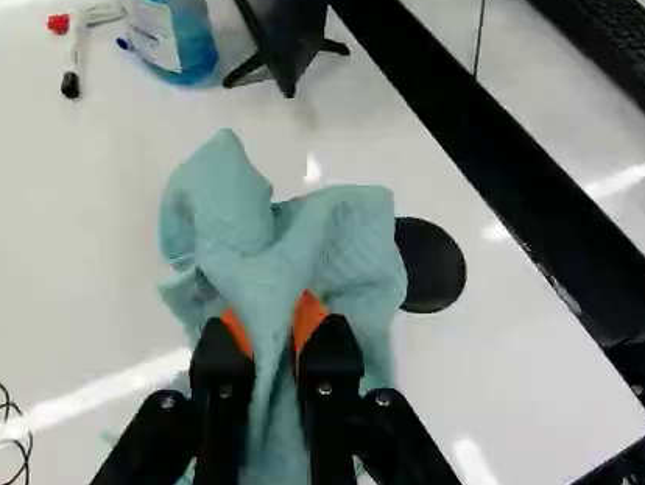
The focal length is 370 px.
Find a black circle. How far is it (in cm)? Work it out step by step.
Pixel: (432, 256)
Opposite edges: (427, 222), (436, 311)
Span in pixels = sqrt((436 - 427)**2 + (311 - 222)**2) = 89 px
Real span ~ 8.1 cm
Depth = focal length * real span / span in pixels = 370 * 8.1 / 89 = 33.7 cm
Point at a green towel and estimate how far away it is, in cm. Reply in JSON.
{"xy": [245, 253], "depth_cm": 16.6}
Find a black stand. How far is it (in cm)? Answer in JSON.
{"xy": [234, 77], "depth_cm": 41.0}
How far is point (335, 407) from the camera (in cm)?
12.1
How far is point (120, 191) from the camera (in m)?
0.36
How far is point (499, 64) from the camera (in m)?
0.43
